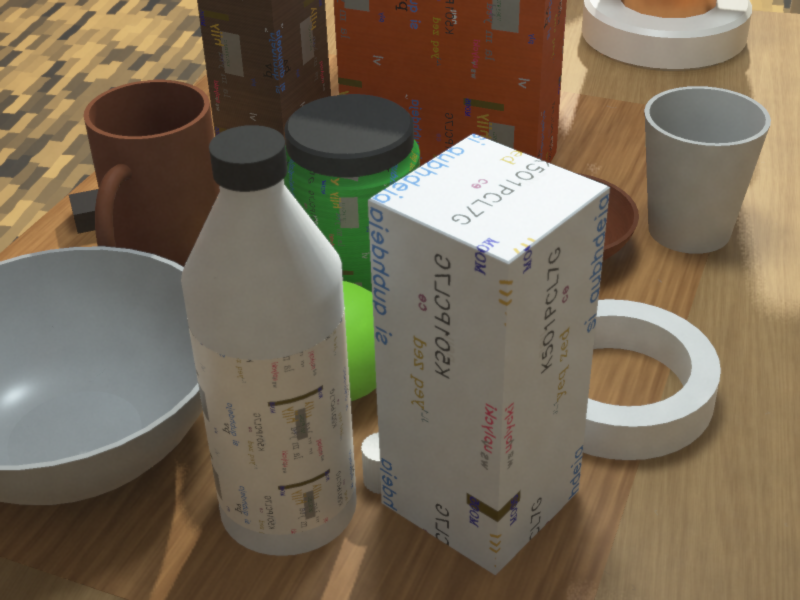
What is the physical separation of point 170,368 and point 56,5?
2306 millimetres

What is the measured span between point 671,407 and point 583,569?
103 mm

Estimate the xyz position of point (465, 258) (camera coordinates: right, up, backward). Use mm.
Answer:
(25, 16, -453)

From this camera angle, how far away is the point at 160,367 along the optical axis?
64.9 cm

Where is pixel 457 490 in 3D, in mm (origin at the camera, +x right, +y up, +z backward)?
(26, -87, -535)

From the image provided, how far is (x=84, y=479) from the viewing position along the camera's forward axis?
1.758 feet

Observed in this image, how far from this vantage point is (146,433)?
536mm

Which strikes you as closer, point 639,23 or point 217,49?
point 217,49

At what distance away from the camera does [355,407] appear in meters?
0.643

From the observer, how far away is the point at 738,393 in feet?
2.119

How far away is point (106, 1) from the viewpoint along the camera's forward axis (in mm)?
2739

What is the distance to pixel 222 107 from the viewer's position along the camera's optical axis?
86.1cm

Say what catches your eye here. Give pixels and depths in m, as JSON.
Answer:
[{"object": "bottle", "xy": [270, 354], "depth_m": 0.485}, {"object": "bowl", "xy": [90, 371], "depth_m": 0.660}]

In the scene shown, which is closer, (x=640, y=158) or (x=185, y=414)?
(x=185, y=414)

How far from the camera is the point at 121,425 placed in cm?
63.0

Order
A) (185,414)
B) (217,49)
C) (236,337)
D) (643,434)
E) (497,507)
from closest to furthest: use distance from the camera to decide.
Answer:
1. (236,337)
2. (497,507)
3. (185,414)
4. (643,434)
5. (217,49)

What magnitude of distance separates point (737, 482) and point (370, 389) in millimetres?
195
